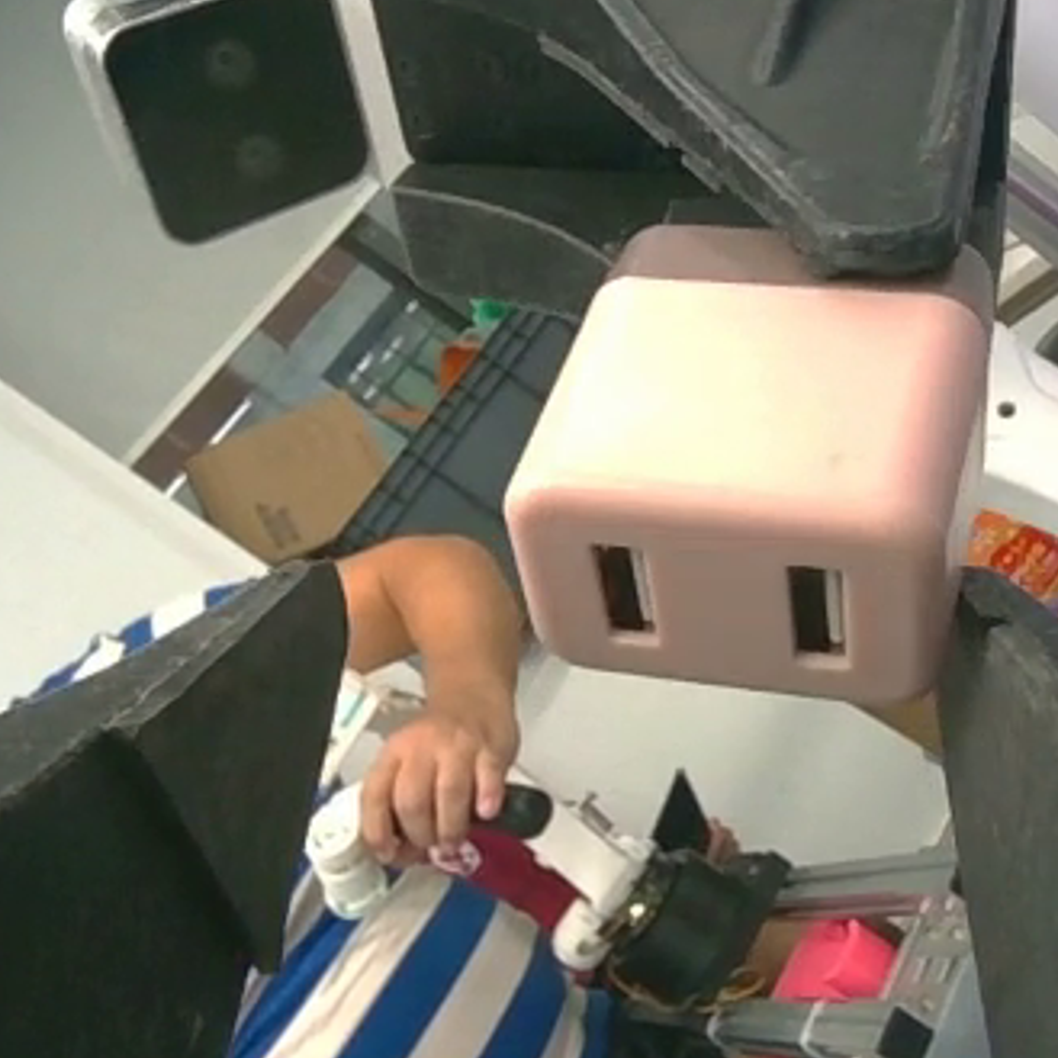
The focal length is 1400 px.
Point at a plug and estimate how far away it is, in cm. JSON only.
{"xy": [750, 467], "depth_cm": 12.1}
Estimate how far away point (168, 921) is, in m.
0.102
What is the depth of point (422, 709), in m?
1.019
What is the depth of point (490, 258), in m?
0.230
